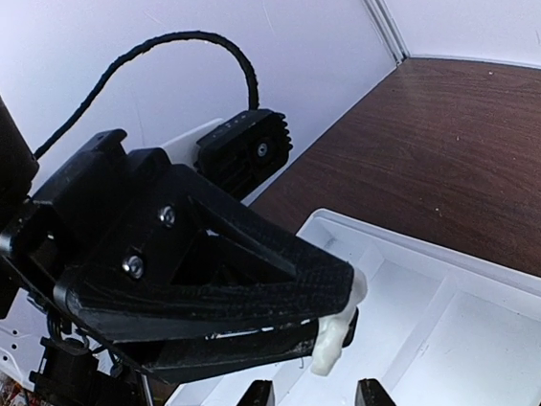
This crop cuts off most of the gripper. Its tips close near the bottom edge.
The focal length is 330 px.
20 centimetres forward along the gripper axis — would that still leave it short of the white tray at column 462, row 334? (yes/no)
no

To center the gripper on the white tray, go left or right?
Right, no doubt.

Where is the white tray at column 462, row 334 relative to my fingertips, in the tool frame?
Move 11.7 centimetres to the right, 8.2 centimetres down and 10.6 centimetres forward.

